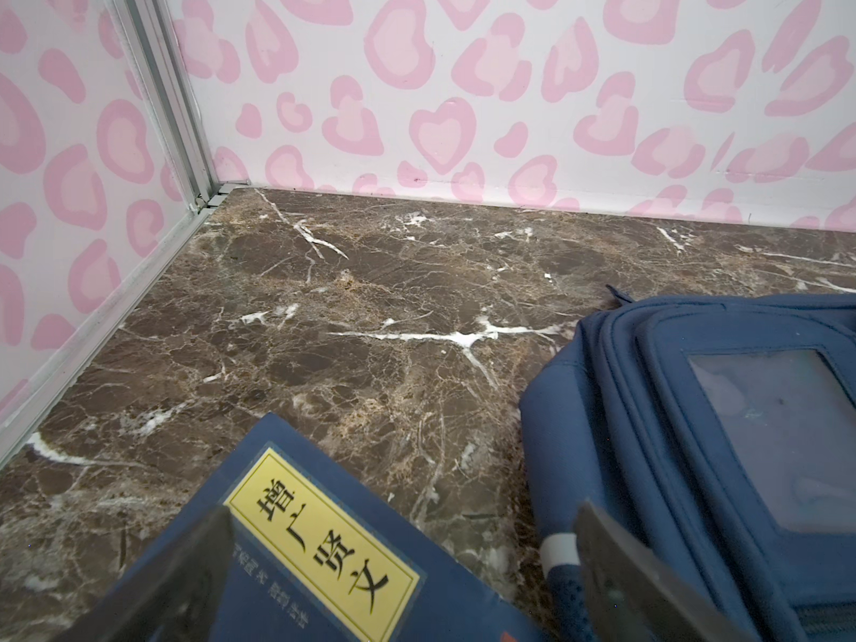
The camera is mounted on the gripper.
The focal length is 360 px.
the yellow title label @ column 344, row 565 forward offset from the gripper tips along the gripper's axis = 4 centimetres
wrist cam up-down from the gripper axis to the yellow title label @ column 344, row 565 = 8 centimetres down
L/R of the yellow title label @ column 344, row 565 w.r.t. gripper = left
